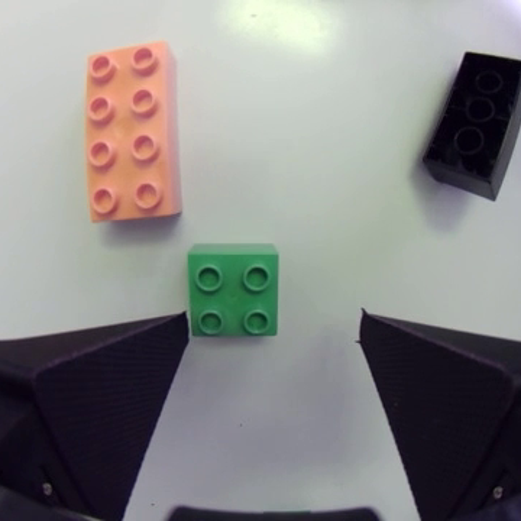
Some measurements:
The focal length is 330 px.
Q: For my lab report, what is the width of the small green brick located at column 233, row 290 (cm)? Round it. Spell it out.
A: three centimetres
Q: From the camera, how far is the long orange brick located at column 132, row 130 (cm)? Round it. Spell it out.
A: ten centimetres
Q: Straight-line distance, the long orange brick located at column 132, row 130 to the small green brick located at column 233, row 290 (cm)? Round it. Spell it out.
A: seven centimetres
